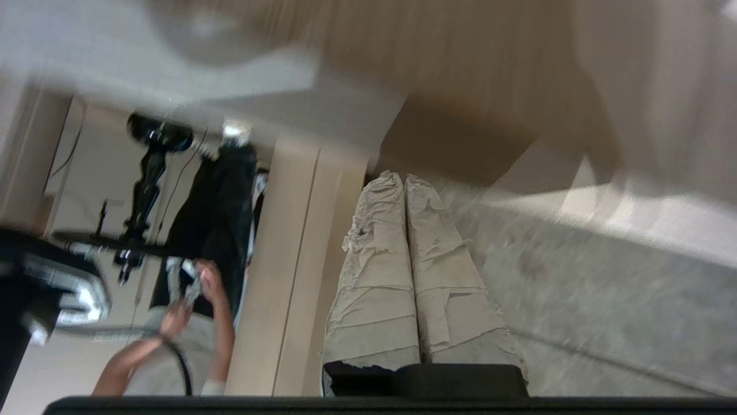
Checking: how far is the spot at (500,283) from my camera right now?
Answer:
39.1 cm
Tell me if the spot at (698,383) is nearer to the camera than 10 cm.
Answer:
No
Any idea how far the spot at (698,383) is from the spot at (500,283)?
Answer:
17.8 cm
